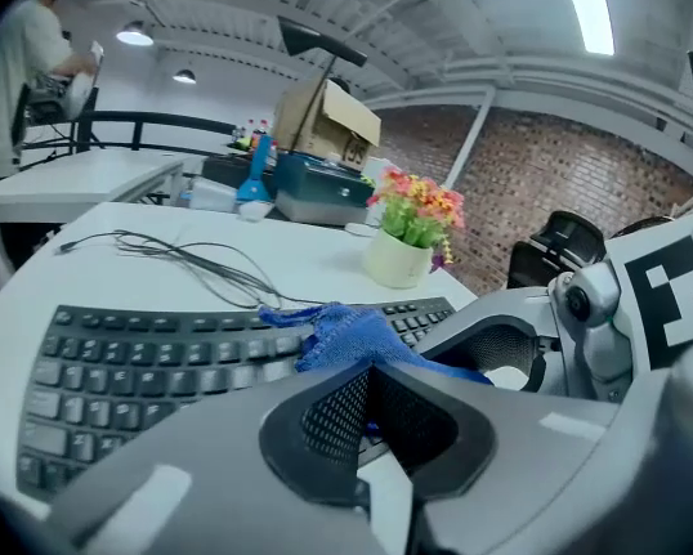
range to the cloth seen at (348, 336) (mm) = 109
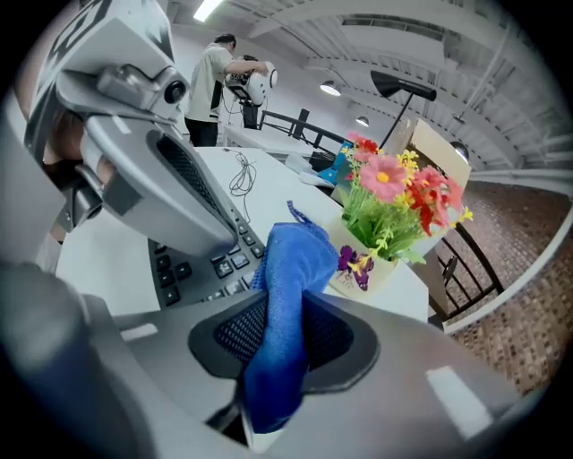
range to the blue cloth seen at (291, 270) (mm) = 104
